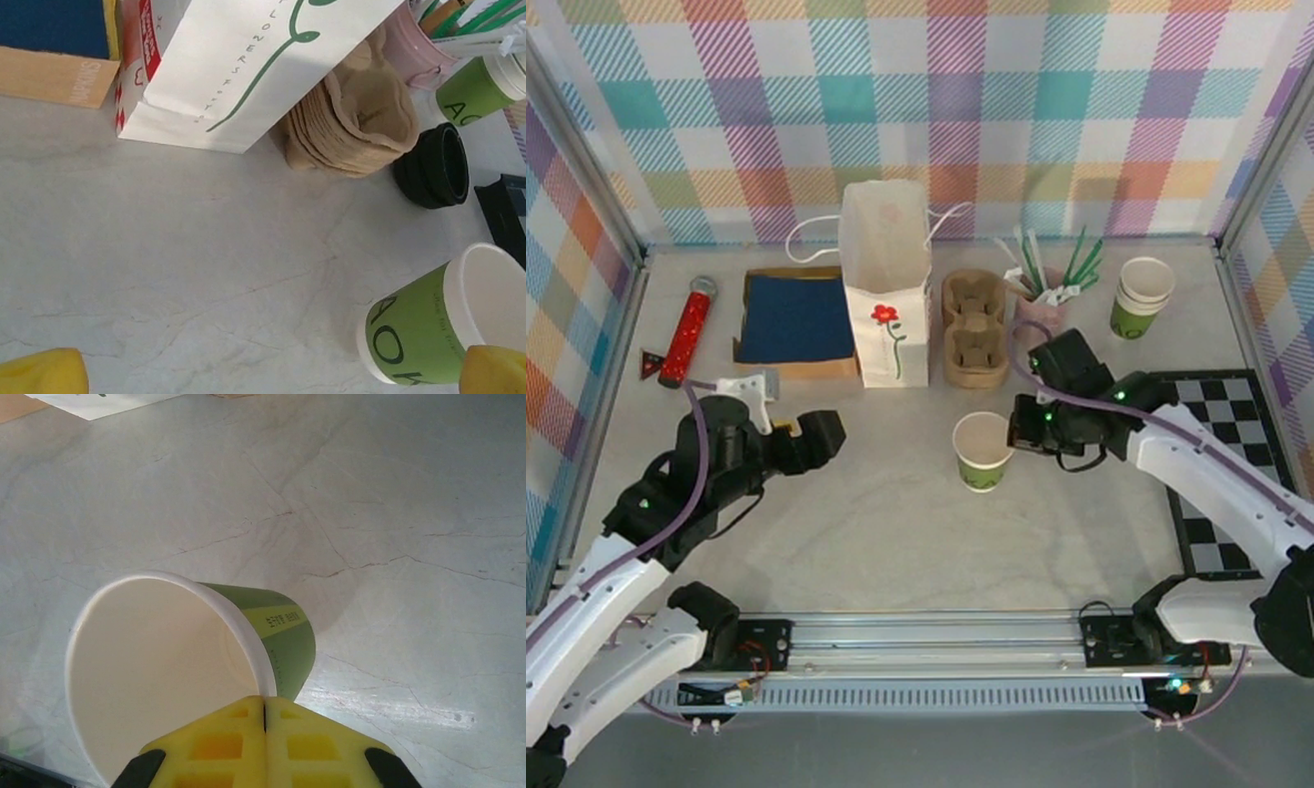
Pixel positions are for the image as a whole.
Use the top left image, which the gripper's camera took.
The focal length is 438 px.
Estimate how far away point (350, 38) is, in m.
0.269
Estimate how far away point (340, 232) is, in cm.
42.3
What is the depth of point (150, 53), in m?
0.274
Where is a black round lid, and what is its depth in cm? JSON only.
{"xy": [433, 166], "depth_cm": 45.7}
